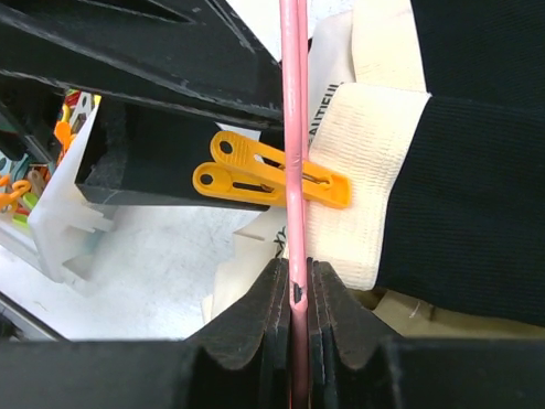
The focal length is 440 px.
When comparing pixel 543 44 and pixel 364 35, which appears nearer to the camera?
pixel 543 44

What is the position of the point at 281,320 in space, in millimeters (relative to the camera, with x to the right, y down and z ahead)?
(2, 25, 93)

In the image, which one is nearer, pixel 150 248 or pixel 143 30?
pixel 143 30

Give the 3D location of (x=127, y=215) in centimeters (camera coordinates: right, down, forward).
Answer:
(-12.5, 1.0, 38.6)

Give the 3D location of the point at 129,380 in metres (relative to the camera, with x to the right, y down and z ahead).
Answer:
(-0.010, 0.013, 0.032)

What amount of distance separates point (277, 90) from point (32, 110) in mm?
84

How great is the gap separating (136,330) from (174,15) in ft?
0.97

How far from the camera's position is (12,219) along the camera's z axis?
1.220 ft

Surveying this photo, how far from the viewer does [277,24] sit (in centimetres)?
39.5

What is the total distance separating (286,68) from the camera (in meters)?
0.10

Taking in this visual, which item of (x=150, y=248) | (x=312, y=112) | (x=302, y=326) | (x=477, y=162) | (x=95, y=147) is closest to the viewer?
(x=302, y=326)

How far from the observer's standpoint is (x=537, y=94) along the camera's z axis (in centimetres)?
17.7

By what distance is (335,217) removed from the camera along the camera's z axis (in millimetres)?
166

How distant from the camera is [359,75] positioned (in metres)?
0.22

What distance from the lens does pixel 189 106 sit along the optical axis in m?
0.11

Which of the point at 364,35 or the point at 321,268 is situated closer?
the point at 321,268

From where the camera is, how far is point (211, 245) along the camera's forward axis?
0.35 metres

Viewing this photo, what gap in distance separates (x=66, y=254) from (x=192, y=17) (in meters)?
0.29

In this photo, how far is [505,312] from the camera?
148mm

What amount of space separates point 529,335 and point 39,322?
0.38m

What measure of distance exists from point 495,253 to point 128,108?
0.15 m

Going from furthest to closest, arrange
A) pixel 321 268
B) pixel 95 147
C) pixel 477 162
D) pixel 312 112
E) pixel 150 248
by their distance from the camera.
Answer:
pixel 150 248 > pixel 312 112 > pixel 95 147 > pixel 477 162 > pixel 321 268

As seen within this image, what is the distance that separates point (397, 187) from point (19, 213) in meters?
0.34
